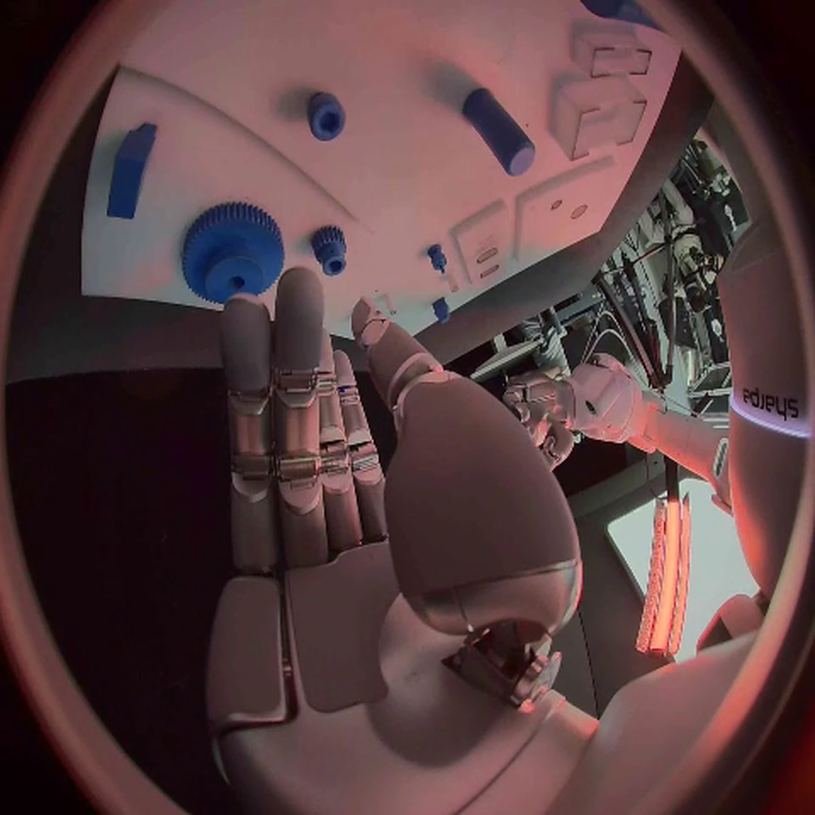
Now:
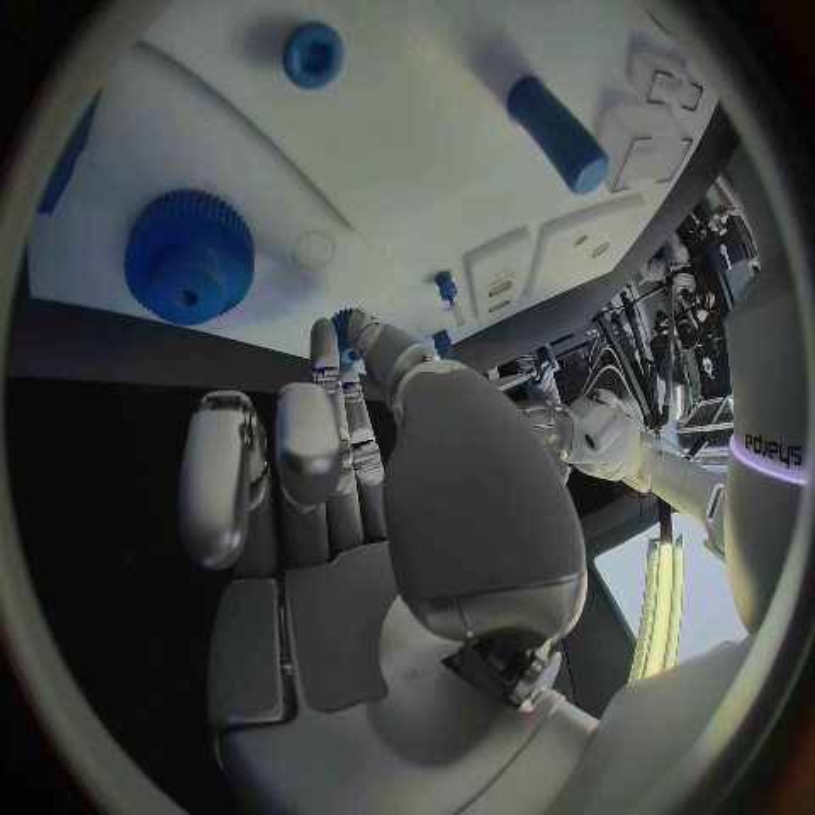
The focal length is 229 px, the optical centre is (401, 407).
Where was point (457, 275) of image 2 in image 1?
[447, 247]
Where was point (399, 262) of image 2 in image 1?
[396, 241]
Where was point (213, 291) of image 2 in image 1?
[256, 275]
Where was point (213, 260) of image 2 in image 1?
[257, 252]
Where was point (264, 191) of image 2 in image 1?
[290, 199]
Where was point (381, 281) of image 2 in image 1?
[382, 258]
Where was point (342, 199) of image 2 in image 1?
[349, 200]
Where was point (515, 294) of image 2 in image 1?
[503, 259]
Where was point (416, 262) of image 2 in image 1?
[410, 240]
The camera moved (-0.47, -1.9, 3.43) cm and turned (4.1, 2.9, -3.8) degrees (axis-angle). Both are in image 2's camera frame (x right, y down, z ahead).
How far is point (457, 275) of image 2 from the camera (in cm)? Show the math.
In image 1: (447, 247)
Lens distortion: too large to triangulate
Estimated depth ≈ 17.2 cm
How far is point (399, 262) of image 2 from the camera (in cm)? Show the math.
In image 1: (396, 241)
Lens distortion: too large to triangulate
Estimated depth ≈ 13.8 cm
